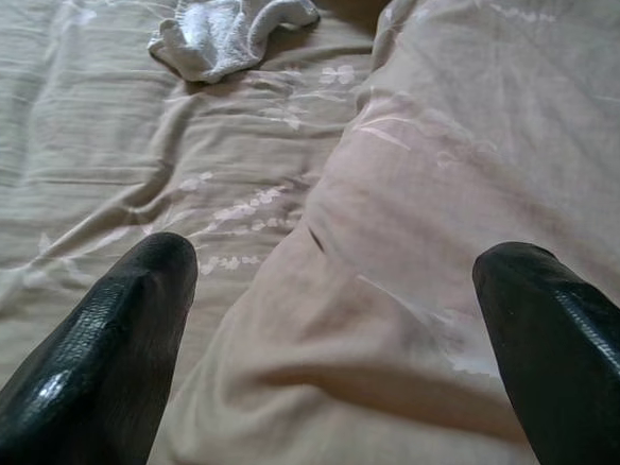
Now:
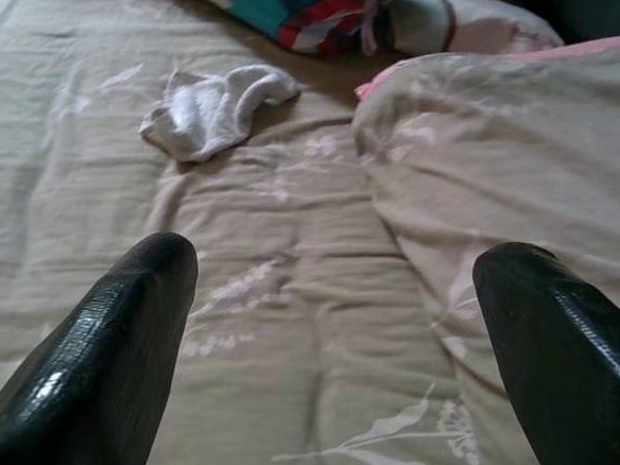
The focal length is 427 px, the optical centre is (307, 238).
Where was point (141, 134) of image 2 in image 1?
[149, 50]
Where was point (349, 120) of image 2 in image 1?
[370, 49]
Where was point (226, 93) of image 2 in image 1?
[241, 13]
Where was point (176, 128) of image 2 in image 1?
[186, 44]
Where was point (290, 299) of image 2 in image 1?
[296, 226]
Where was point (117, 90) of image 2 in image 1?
[125, 5]
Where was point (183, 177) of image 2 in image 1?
[191, 98]
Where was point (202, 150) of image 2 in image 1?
[212, 69]
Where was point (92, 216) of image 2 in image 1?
[95, 130]
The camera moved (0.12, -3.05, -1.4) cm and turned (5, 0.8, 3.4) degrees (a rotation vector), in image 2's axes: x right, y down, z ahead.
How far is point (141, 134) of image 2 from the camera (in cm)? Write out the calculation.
Match in image 1: (149, 50)
Lens distortion: small
Corrected for the turn = (149, 50) rotated by (-5, -0.8, -3.4) degrees = (138, 102)
Disparity in y = 102 - 134 = -32 px
Pixels from centre = 102 - 238 = -136 px
Depth = (focal length * move down - pixels from centre * move ahead) / disparity = (427 * (-3.05) - (-136) * (-1.4)) / (-32) = (-1302.35 - 190.4) / (-32) = -1492.75 / (-32) = 46.6 cm
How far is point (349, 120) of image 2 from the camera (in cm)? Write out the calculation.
Match in image 1: (370, 49)
Lens distortion: small
Corrected for the turn = (370, 49) rotated by (-5, -0.8, -3.4) degrees = (352, 89)
Disparity in y = 89 - 120 = -31 px
Pixels from centre = 89 - 238 = -149 px
Depth = (focal length * move down - pixels from centre * move ahead) / disparity = (427 * (-3.05) - (-149) * (-1.4)) / (-31) = (-1302.35 - 208.6) / (-31) = -1510.95 / (-31) = 48.7 cm
